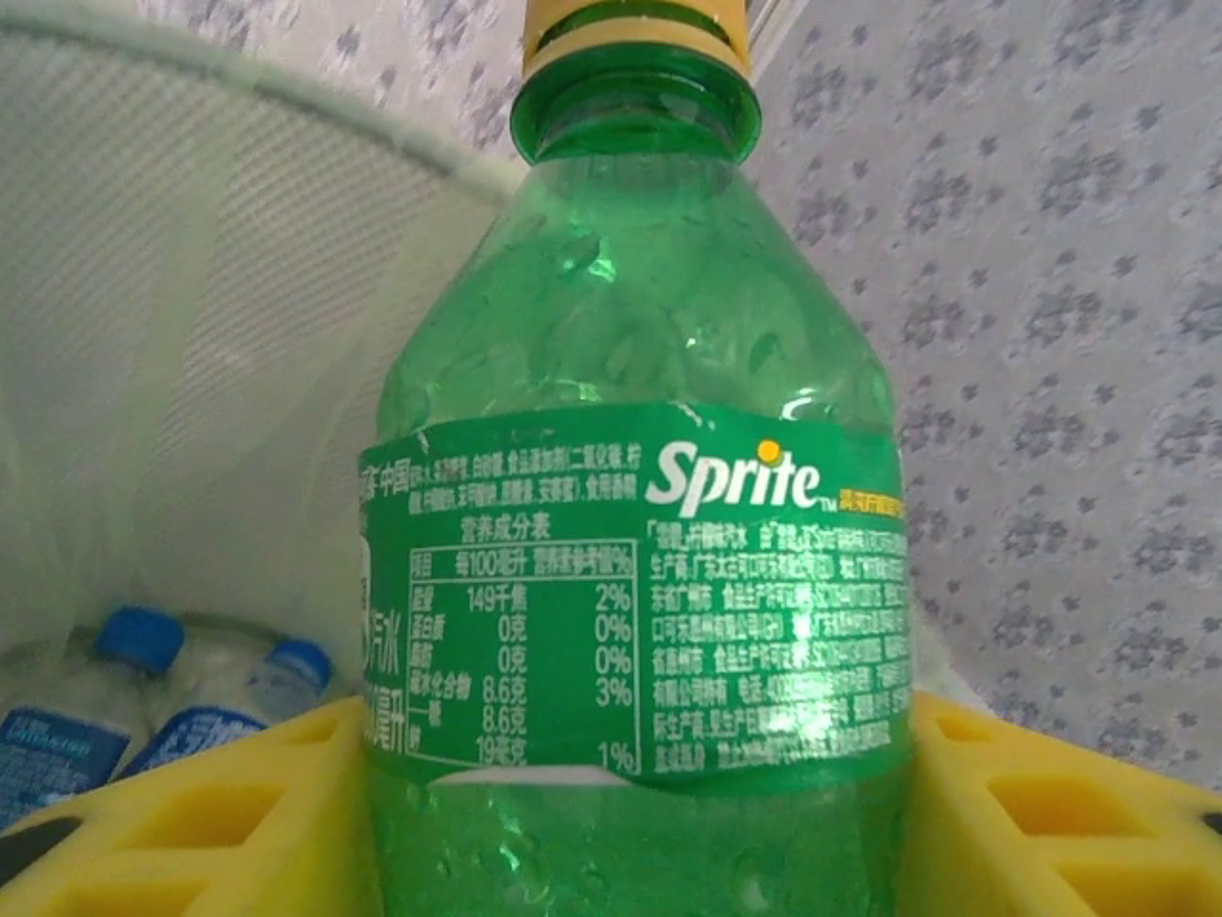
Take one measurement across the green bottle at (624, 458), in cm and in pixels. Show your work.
True size ≈ 5.4 cm
Edges: (363, 458), (898, 458)
Size in pixels = 898 - 363 = 535 px
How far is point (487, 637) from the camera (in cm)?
6.2
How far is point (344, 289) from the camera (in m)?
0.213
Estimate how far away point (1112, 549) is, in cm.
54.1
